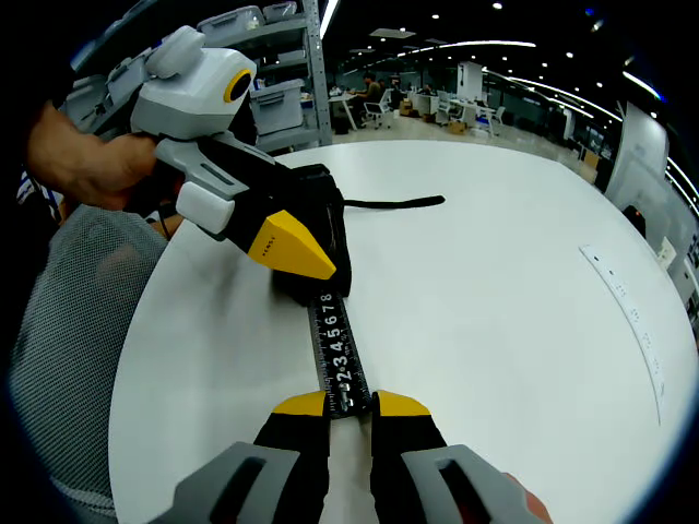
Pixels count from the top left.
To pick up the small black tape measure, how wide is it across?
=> 0.023m
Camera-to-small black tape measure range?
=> 0.121m
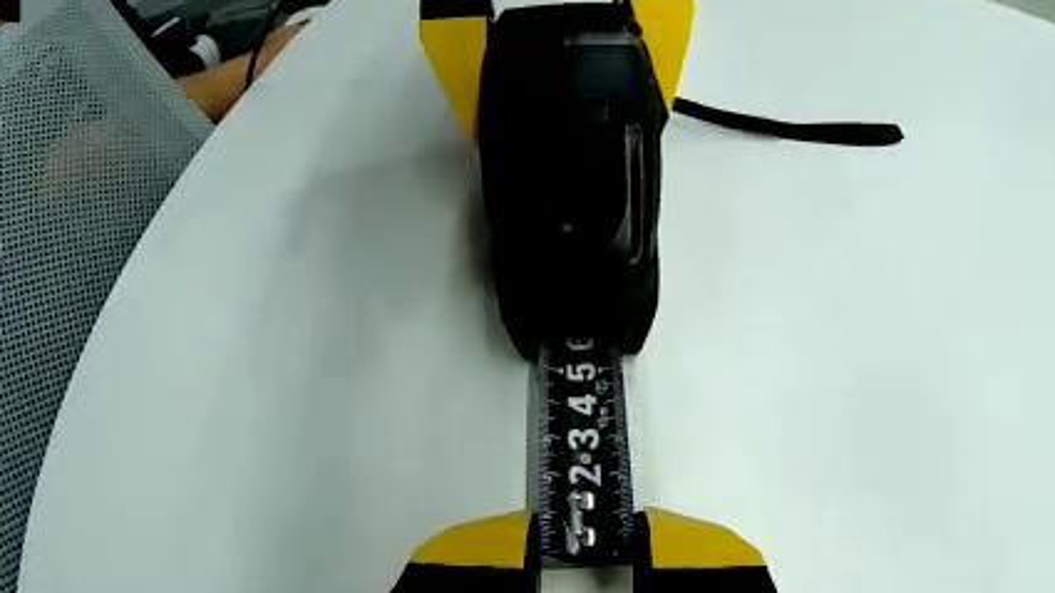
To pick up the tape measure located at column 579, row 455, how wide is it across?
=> 0.023m
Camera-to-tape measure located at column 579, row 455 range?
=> 0.126m
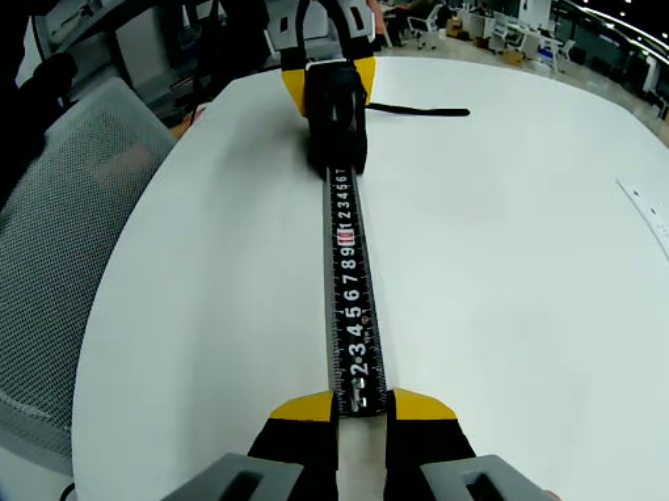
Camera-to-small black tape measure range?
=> 0.119m
